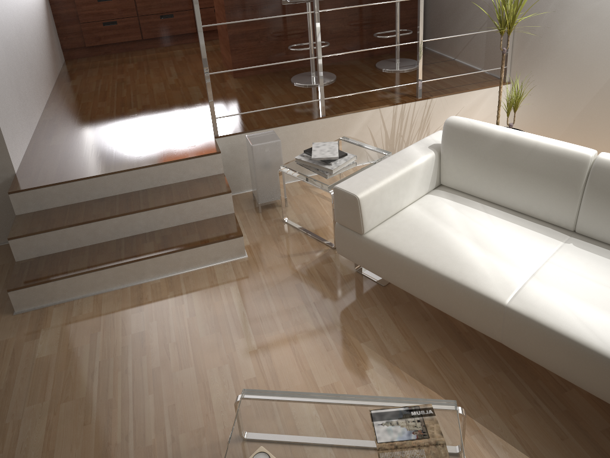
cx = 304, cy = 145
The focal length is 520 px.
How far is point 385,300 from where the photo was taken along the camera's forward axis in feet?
8.39

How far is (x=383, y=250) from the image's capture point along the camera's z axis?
234 cm

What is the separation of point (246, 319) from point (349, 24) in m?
3.09

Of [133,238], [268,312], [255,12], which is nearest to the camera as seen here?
[268,312]

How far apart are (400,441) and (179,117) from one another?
9.18ft

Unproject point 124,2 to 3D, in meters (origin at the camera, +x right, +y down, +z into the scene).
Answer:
(-1.97, -1.57, 5.71)

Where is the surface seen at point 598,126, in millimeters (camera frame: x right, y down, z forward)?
(1850, -122, 3289)

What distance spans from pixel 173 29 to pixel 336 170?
3787 millimetres

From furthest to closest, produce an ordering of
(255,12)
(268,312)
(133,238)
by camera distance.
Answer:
(255,12) > (133,238) > (268,312)

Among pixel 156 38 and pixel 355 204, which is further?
pixel 156 38

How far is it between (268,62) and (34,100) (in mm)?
1921

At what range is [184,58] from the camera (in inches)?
216

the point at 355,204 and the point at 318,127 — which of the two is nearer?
the point at 355,204

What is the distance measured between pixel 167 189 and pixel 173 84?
170cm

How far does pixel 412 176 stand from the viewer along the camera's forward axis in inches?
102

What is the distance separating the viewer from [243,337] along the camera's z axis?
7.87 feet

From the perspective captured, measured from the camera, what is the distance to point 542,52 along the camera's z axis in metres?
3.64

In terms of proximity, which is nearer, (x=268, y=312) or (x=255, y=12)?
(x=268, y=312)

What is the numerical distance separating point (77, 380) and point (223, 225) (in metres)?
1.07

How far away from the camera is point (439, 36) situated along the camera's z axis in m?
4.87

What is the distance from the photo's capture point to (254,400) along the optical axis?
1788 millimetres

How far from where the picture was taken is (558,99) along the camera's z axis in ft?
11.7

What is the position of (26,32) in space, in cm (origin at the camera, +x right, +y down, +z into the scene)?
(-222, -90, 416)
